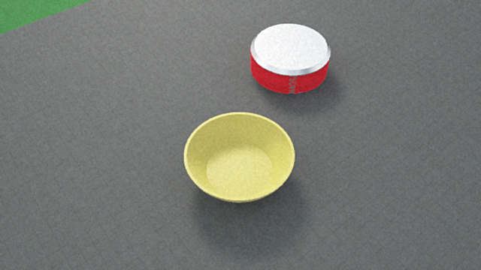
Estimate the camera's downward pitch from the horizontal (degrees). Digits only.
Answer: 50
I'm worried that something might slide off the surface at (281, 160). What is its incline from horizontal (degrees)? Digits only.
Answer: 53
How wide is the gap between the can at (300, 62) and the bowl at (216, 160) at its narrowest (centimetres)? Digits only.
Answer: 6
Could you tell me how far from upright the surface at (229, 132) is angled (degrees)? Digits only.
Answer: 38
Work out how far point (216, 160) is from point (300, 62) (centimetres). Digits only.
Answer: 13
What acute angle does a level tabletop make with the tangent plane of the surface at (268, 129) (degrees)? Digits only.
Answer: 63
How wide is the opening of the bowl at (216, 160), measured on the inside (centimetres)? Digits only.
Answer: 9
